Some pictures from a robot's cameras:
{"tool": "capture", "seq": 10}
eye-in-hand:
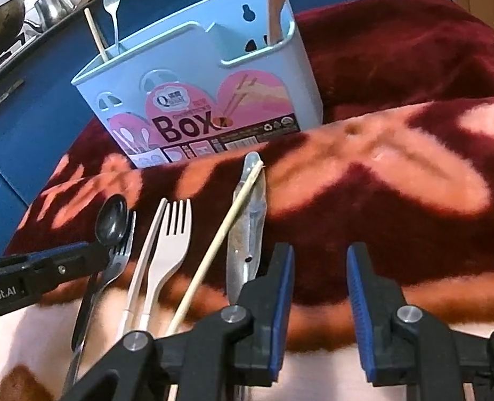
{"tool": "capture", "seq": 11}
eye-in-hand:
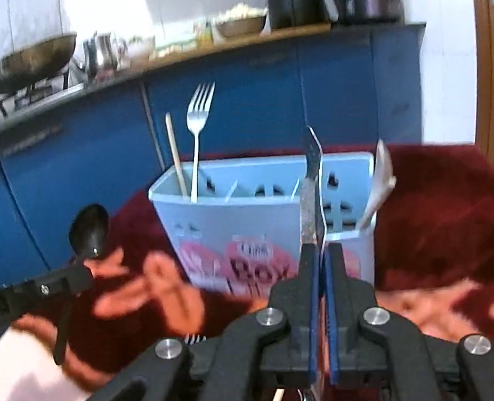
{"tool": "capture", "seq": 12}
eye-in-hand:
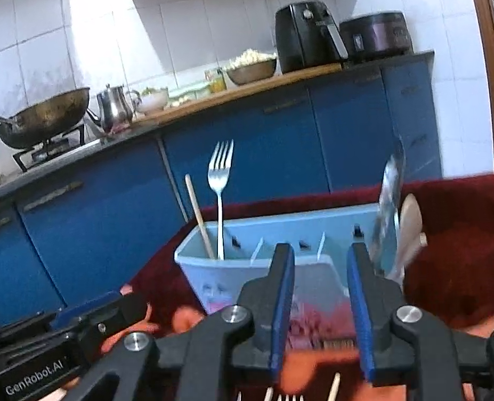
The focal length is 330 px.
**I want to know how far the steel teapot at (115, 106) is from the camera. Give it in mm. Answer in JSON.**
{"result_mm": 1021}

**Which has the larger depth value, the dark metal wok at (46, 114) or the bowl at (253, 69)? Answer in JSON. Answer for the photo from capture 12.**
{"result": "bowl"}

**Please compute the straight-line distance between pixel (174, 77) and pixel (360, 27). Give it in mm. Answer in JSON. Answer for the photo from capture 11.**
{"result_mm": 676}

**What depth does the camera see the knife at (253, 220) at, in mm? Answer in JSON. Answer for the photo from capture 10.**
{"result_mm": 180}

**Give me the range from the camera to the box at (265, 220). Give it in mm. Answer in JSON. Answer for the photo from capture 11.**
{"result_mm": 242}

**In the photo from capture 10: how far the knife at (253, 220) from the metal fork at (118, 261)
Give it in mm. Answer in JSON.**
{"result_mm": 109}

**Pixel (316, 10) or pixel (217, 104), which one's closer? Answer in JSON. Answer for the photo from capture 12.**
{"result": "pixel (217, 104)"}

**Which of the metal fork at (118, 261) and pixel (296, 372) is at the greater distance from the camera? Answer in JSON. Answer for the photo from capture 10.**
{"result": "metal fork at (118, 261)"}

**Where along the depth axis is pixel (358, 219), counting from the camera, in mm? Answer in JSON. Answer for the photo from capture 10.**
{"result_mm": 157}

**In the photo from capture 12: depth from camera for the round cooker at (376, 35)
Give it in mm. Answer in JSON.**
{"result_mm": 1165}

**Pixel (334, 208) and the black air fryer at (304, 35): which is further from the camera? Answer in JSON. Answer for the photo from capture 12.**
{"result": "black air fryer at (304, 35)"}

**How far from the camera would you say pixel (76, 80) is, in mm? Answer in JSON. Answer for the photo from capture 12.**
{"result_mm": 1017}

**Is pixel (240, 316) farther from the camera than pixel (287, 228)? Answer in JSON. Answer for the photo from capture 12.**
{"result": false}

